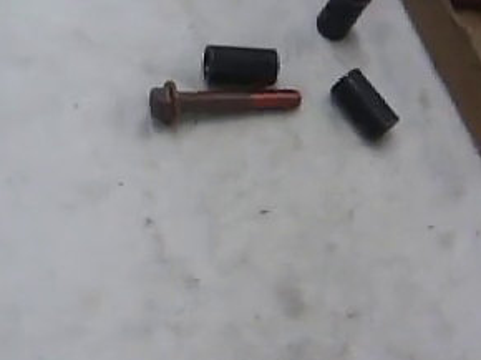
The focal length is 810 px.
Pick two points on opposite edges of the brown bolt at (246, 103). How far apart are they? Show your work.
Real size ≈ 7.4 cm
Edge pixels: (150, 103), (299, 103)
Size in the image = 299 − 150 = 149 px
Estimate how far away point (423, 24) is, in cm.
42.9
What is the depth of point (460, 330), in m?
0.387
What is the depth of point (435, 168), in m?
0.412
